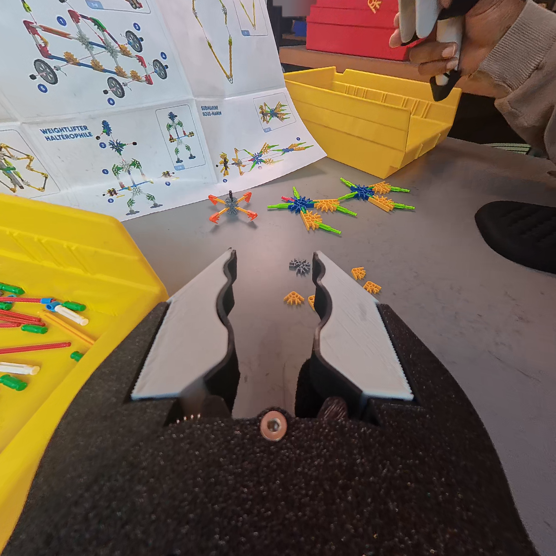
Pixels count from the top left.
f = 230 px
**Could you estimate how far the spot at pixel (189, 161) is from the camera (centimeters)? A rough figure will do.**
34

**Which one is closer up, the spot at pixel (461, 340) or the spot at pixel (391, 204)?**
spot at pixel (461, 340)

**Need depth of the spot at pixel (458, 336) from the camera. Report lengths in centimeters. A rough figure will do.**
21

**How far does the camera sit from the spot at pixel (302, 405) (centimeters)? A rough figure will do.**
17

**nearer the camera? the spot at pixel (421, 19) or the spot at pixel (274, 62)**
spot at pixel (421, 19)

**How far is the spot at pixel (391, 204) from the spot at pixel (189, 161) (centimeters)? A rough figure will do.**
30

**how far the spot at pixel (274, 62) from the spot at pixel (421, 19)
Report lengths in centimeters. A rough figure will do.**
21

